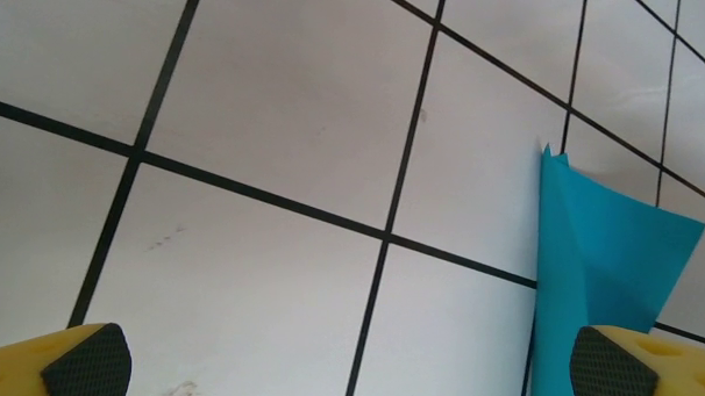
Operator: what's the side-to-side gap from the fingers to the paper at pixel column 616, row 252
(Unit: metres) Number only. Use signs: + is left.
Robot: -0.152
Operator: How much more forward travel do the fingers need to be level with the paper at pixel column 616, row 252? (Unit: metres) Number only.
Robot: 0.145
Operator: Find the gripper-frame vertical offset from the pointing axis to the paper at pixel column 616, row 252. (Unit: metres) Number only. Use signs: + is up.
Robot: -0.080
